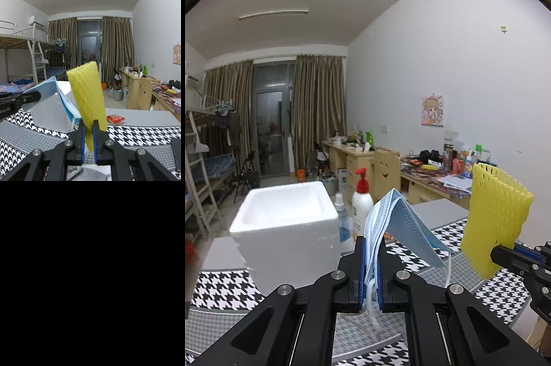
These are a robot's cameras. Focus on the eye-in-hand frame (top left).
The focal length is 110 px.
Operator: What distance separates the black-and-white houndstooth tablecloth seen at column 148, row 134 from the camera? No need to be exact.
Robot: 0.3 m
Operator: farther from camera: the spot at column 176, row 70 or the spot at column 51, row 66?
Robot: the spot at column 51, row 66
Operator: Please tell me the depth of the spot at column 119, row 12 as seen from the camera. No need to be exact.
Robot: 3.1 m
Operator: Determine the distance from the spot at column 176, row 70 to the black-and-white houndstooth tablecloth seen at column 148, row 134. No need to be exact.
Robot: 1.4 m
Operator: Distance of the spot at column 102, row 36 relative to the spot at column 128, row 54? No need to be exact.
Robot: 1.2 m
